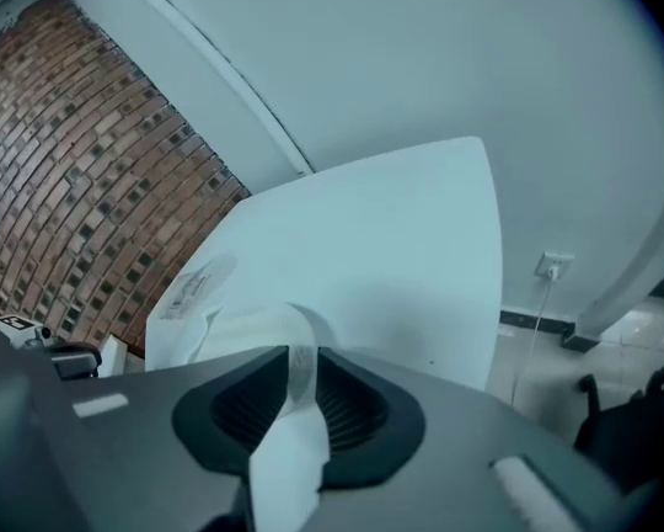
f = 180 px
Of the two, point (395, 224) and point (154, 209), the farther is point (154, 209).
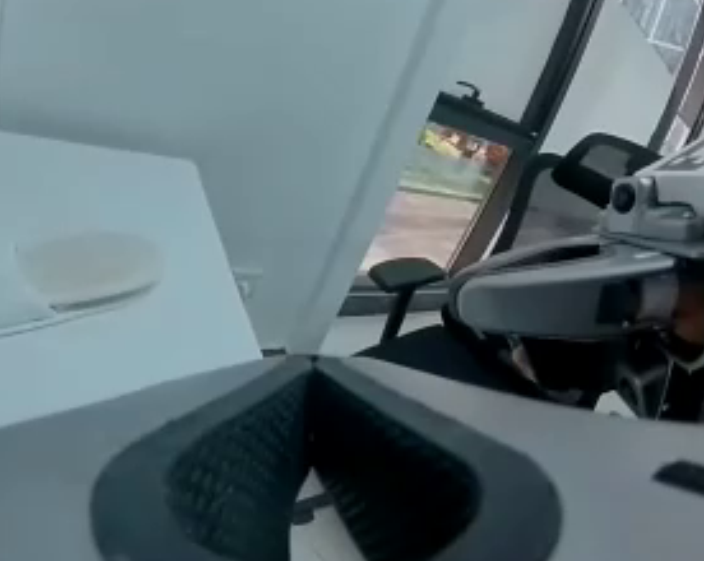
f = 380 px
Of the two, the slipper located at (11, 281) and point (49, 233), the farther is point (49, 233).
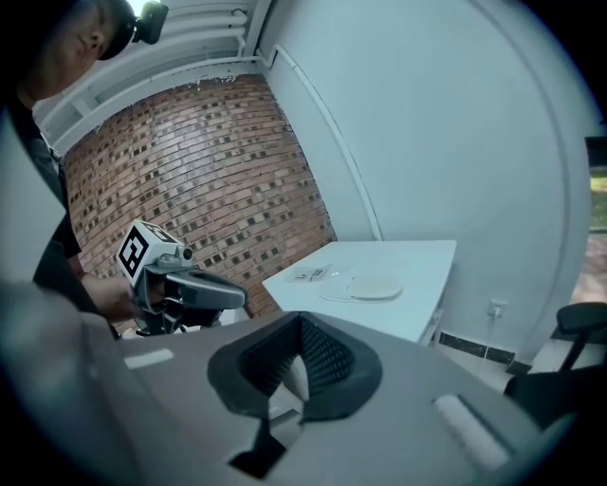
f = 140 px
Of the two, the distant slipper located at (375, 286) and point (381, 252), the farther is point (381, 252).
